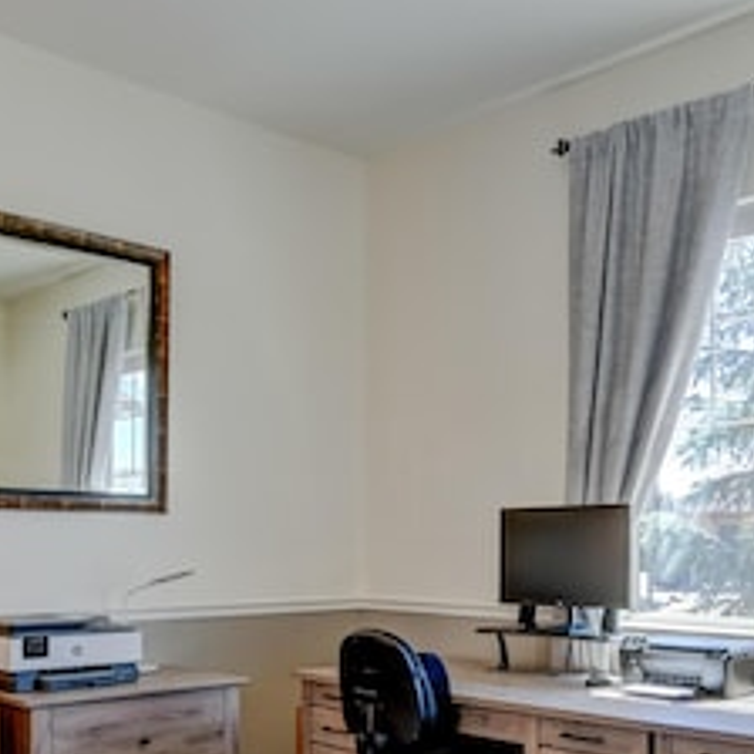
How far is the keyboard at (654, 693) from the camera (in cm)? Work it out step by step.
Opposite edges: (619, 688), (699, 696)
True span ≈ 25.8 cm
Span in the image = √((699 - 619)² + (696 - 688)²) = 80 px
Focal length ≈ 1040 px
Depth = focal length × true span / span in the image = 1040 × 25.8 / 80 = 335.4 cm
